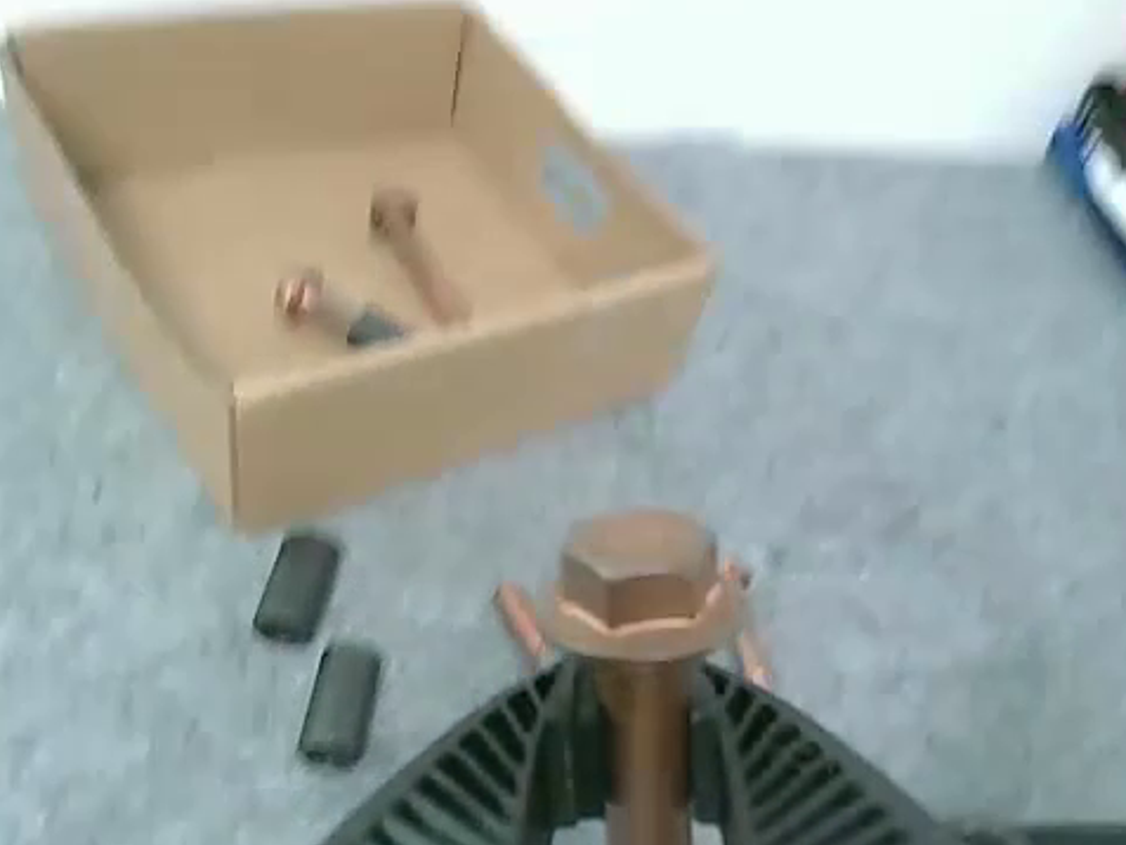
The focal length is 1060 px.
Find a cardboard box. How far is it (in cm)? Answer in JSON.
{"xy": [204, 152], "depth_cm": 44.6}
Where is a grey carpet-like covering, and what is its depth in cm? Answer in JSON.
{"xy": [1101, 553], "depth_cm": 48.6}
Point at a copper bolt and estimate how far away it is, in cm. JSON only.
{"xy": [645, 605], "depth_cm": 10.8}
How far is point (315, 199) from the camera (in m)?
0.461
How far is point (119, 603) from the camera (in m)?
0.325
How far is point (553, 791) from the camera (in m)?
0.112
